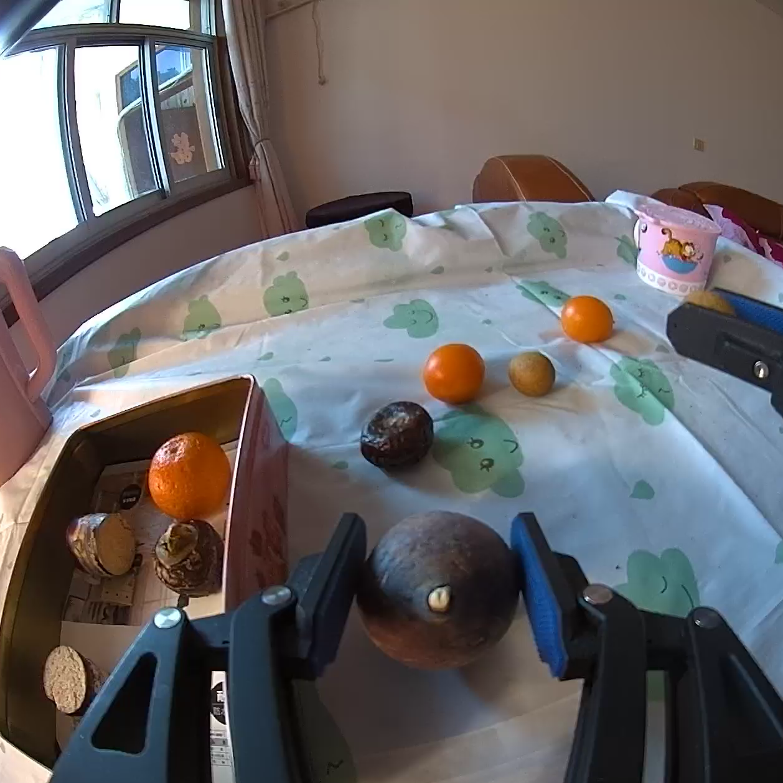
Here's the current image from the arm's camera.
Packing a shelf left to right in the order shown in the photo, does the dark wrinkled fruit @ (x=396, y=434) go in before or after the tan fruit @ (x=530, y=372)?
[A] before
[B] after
A
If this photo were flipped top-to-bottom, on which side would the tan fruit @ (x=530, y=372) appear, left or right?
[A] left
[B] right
B
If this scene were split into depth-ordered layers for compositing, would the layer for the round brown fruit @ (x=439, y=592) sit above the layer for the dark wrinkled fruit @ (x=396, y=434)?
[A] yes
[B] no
A
